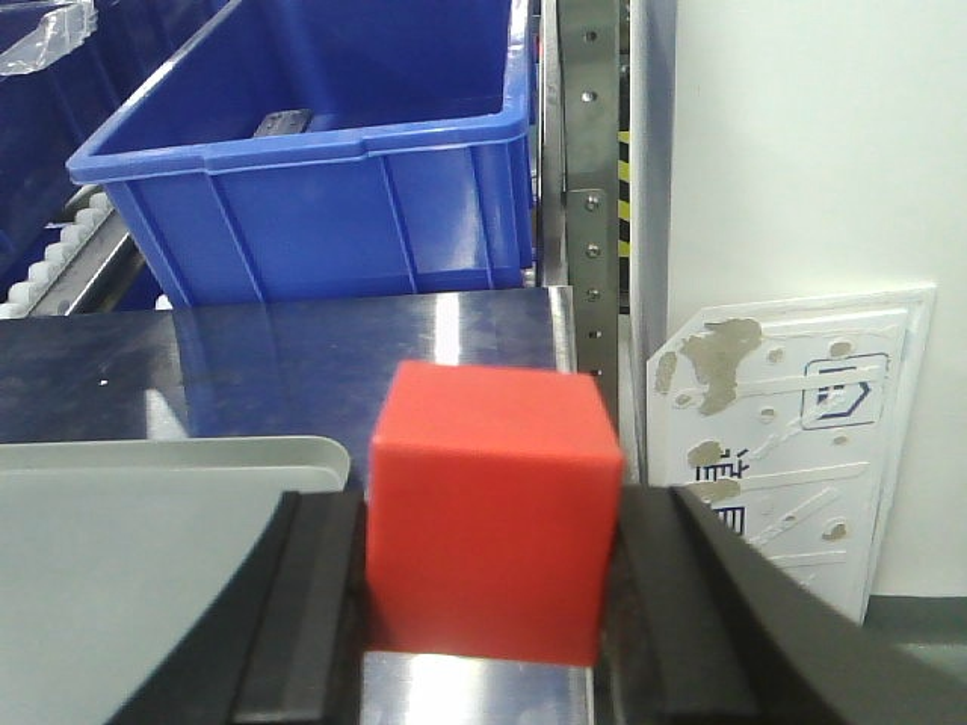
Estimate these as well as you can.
Please work out how wide the red block at <494, 484> is.
Options: 1.2 cm | 3.3 cm | 2.0 cm
3.3 cm
